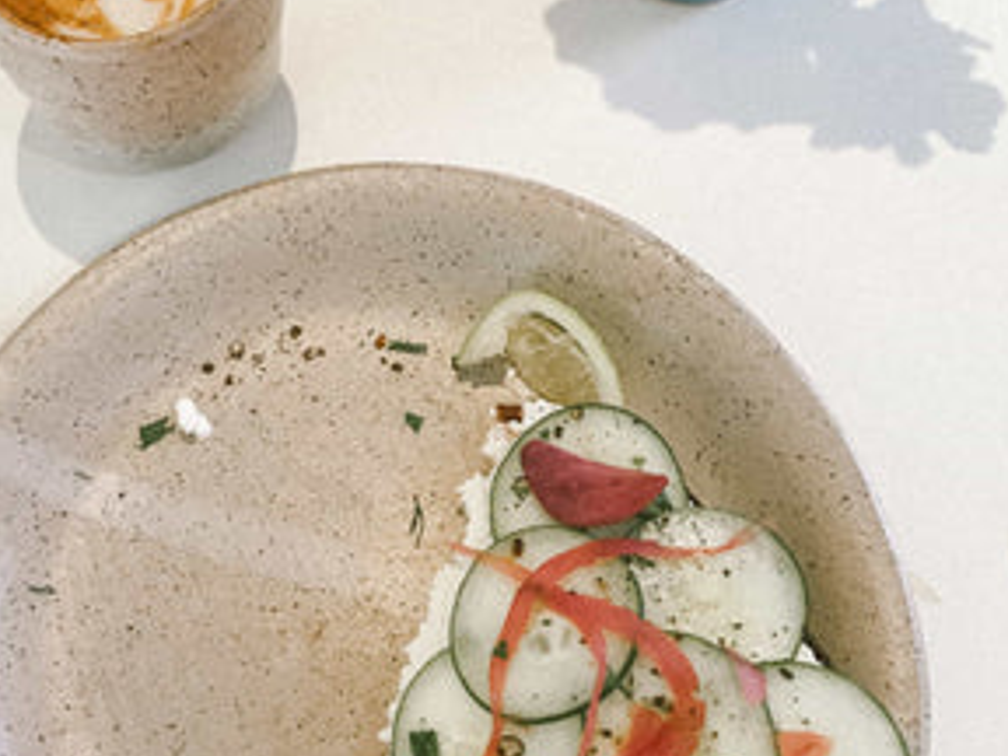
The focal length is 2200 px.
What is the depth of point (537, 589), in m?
0.487
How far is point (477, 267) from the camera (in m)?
0.542
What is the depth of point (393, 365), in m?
0.543
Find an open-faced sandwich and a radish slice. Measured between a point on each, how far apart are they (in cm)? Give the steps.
Open-faced sandwich: pixel (635, 680), depth ≈ 47.8 cm
Radish slice: pixel (586, 484), depth ≈ 49.7 cm
Offset across the image ≈ 4.1 cm
Depth offset = 49.7 - 47.8 = 1.9 cm
Total distance = sqrt(offset across the image^2 + depth offset^2) = sqrt(4.1^2 + 1.9^2) = 4.5 cm
